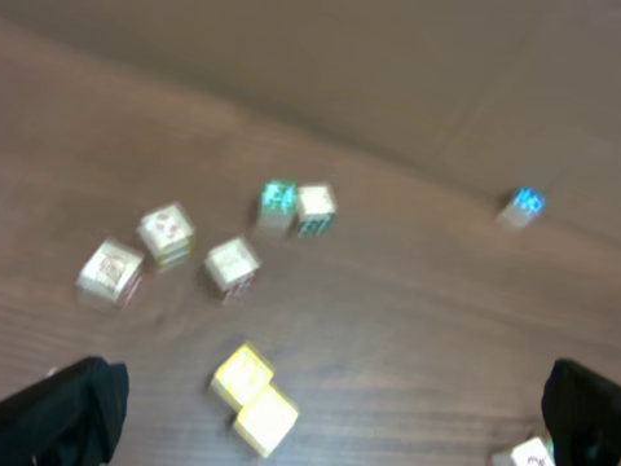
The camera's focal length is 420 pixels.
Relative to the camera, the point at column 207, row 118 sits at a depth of 45cm.
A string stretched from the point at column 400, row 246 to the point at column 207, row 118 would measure 24cm.
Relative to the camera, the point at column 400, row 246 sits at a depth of 43cm.
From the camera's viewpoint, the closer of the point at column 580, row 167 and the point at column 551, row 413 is the point at column 551, row 413.
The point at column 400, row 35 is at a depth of 38cm.
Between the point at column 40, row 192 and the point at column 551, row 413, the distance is 38cm.
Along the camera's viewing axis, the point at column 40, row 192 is 35cm out.
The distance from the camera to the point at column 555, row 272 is 47cm.
